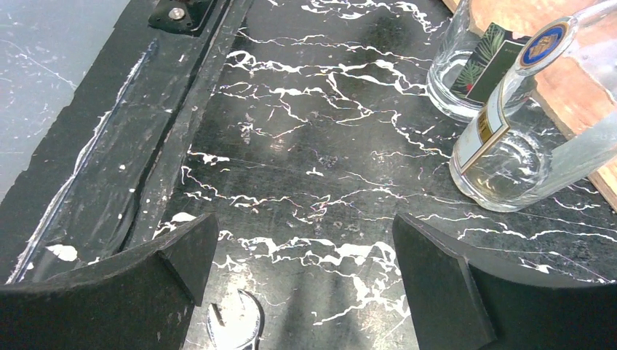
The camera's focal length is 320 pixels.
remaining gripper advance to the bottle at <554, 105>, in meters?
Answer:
0.088 m
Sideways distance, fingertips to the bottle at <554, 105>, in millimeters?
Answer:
Right 167 mm
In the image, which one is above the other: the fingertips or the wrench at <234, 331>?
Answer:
The fingertips
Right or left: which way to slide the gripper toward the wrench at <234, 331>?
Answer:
Left
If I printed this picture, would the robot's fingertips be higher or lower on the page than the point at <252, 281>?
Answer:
Higher
